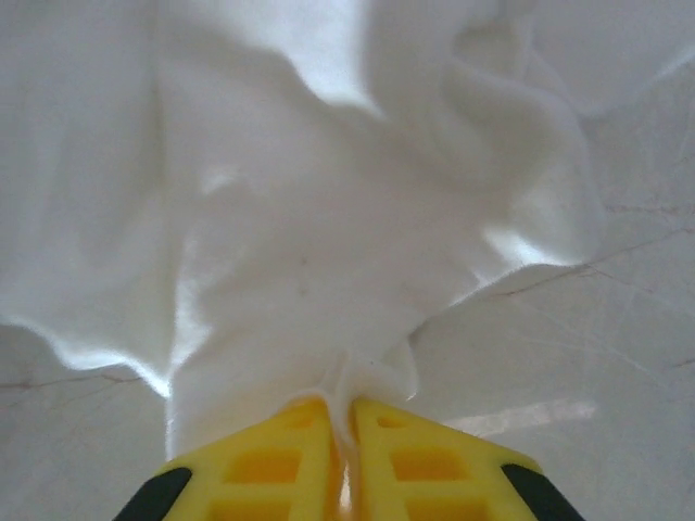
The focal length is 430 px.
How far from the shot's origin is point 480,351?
0.107m

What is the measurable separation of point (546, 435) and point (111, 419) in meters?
0.110

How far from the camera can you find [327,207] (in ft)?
0.338

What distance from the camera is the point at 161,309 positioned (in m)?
0.103

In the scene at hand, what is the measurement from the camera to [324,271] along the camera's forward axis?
105 mm

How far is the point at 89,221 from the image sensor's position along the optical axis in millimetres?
102

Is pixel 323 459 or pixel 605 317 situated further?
pixel 605 317

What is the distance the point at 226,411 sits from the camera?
100mm

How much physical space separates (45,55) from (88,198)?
35 millimetres

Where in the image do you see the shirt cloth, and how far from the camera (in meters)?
[326,262], 0.104 meters

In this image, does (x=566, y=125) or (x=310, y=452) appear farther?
(x=566, y=125)

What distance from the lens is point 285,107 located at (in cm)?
10.2

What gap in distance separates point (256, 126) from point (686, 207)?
110 millimetres

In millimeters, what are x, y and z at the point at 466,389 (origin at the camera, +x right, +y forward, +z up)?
(31, 107, -32)

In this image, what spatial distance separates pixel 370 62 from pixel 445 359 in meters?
0.074

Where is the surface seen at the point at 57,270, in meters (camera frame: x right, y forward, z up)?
(-0.068, 0.101, -0.002)

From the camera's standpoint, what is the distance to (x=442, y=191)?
0.341 ft
